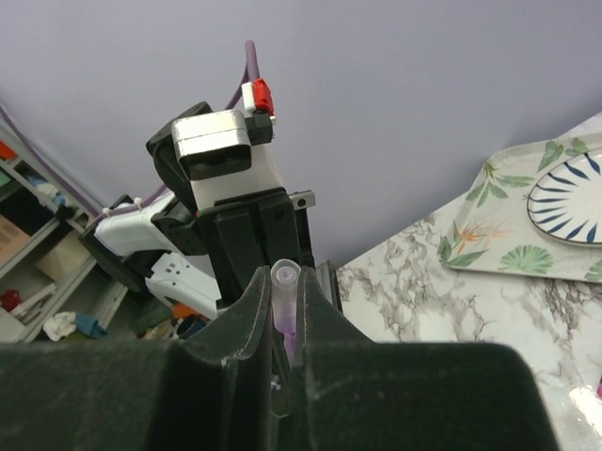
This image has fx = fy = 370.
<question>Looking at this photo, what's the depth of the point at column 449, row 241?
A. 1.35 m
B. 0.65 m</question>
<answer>B</answer>
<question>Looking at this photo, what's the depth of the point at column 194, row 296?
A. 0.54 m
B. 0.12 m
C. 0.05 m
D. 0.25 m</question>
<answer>A</answer>
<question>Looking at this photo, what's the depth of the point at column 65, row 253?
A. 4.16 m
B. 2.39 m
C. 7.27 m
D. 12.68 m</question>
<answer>B</answer>
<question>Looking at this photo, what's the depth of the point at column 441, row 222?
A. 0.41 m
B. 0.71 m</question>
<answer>B</answer>
